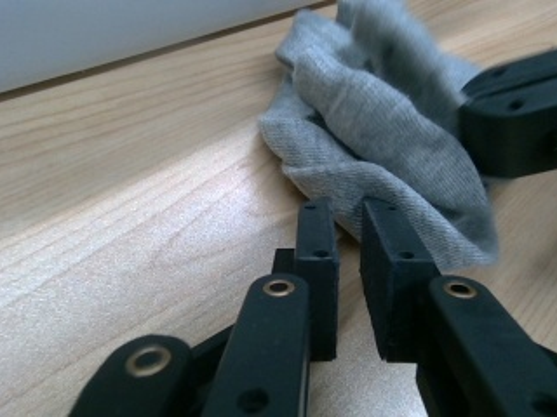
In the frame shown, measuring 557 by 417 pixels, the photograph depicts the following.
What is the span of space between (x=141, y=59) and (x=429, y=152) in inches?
4.20

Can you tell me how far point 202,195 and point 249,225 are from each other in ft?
0.06

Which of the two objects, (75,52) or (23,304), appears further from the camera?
(75,52)

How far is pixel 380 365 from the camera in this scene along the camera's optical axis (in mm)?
99

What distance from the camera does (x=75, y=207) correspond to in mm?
108

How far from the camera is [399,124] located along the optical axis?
91 millimetres

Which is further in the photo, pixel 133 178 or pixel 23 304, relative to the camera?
pixel 133 178

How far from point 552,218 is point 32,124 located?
184 millimetres

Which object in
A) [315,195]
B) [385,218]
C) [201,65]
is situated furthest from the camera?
[201,65]

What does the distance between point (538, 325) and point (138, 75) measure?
0.518 feet

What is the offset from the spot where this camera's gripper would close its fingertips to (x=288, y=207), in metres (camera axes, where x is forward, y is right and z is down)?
(0.007, -0.016, -0.008)

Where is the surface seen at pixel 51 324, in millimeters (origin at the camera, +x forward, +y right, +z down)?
(92, -52, 27)

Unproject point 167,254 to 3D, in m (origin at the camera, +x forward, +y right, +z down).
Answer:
(0.105, -0.030, 0.013)

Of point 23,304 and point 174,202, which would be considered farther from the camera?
point 174,202

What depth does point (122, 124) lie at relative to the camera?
4.90 inches

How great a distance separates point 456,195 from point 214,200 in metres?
0.07

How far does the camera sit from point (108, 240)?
10.4 cm

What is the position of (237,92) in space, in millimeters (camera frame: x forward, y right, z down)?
(141, -15, -43)

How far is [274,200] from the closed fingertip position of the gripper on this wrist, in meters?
0.02

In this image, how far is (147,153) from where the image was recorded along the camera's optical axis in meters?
0.12

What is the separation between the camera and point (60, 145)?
4.59 inches

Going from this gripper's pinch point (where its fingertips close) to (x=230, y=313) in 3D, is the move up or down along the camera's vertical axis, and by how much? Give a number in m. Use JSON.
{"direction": "down", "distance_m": 0.020}

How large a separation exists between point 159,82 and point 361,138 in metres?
0.08

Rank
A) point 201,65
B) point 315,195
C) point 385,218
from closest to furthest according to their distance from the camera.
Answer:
point 385,218 → point 315,195 → point 201,65

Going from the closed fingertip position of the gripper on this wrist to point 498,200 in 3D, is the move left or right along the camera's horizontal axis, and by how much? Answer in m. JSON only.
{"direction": "right", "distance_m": 0.065}

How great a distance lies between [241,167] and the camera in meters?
0.12

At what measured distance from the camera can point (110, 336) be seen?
0.304 feet
